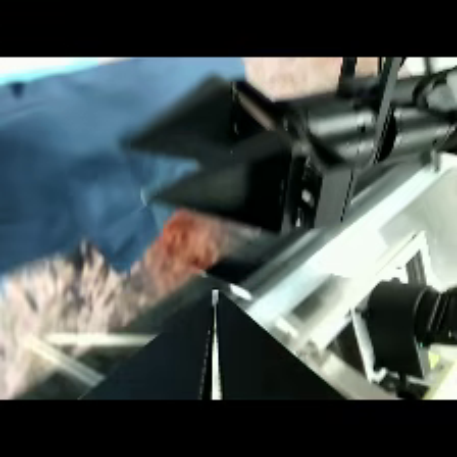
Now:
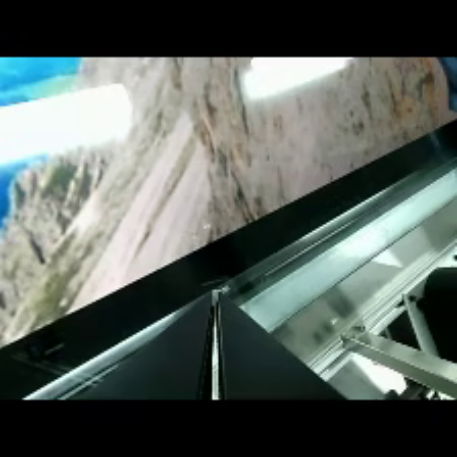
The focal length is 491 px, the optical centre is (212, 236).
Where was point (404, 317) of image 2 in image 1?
[350, 329]
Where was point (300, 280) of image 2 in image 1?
[265, 306]
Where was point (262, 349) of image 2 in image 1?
on the gripper
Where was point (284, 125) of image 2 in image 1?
hidden
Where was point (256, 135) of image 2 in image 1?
hidden
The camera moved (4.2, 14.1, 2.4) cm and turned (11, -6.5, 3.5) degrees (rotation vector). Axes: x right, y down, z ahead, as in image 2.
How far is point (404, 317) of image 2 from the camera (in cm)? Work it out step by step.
In image 1: (350, 329)
Lens distortion: small
Corrected for the turn = (350, 329) rotated by (-11, 6.5, -3.5) degrees = (432, 426)
Shift in y = 426 - 317 = 109 px
Pixels from centre = 426 - 236 = 190 px
Depth = (focal length * move down - pixels from centre * move ahead) / shift = (491 * 14.1 - 190 * 2.4) / 109 = (6923.1 - 456) / 109 = 6467.1 / 109 = 59.3 cm
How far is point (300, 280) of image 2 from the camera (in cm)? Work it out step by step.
In image 1: (265, 306)
Lens distortion: small
Corrected for the turn = (265, 306) rotated by (-11, 6.5, -3.5) degrees = (334, 403)
Shift in y = 403 - 280 = 123 px
Pixels from centre = 403 - 236 = 167 px
Depth = (focal length * move down - pixels from centre * move ahead) / shift = (491 * 14.1 - 167 * 2.4) / 123 = (6923.1 - 400.8) / 123 = 6522.3 / 123 = 53.0 cm
